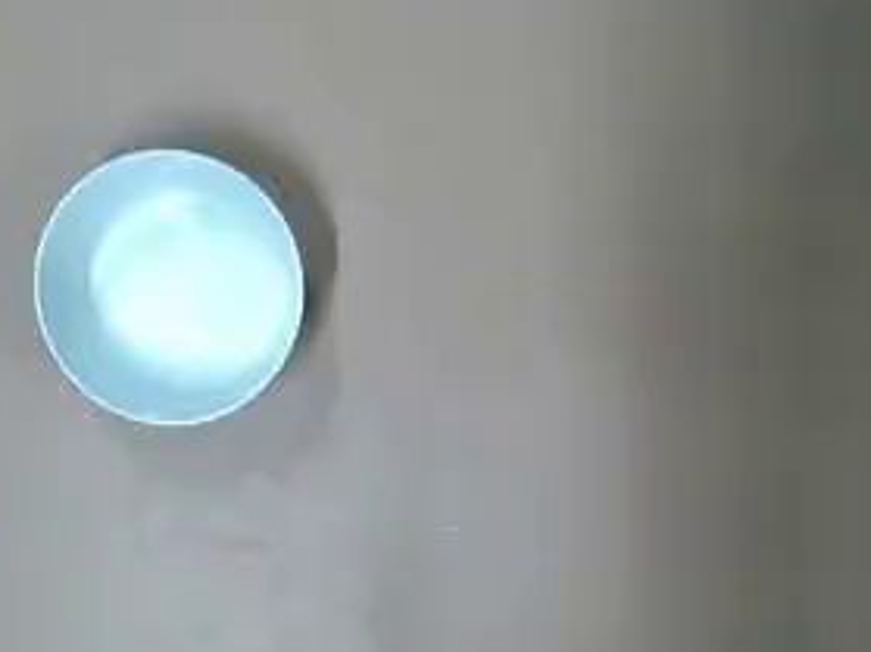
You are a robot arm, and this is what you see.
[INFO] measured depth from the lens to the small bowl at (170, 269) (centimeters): 56.8
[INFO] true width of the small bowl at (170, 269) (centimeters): 12.2
